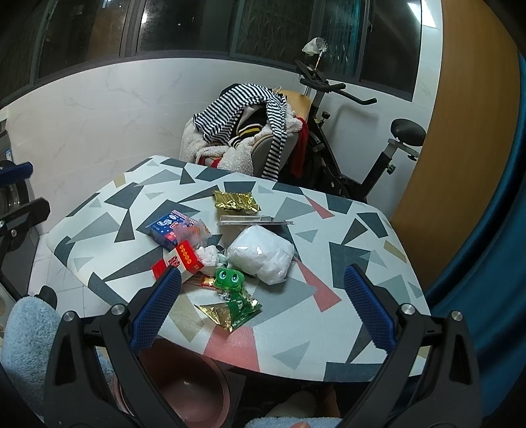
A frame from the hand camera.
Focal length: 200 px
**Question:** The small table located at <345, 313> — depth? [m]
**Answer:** 0.314 meters.

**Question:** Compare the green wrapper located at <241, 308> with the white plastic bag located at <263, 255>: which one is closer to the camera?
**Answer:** The green wrapper.

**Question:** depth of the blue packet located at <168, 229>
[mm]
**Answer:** 381 millimeters.

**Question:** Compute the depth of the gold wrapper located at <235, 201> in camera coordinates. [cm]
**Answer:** 52.5 centimeters.

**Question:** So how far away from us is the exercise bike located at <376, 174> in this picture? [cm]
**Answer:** 93.2 centimeters.

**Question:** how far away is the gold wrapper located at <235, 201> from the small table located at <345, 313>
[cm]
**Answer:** 37.2 centimeters.

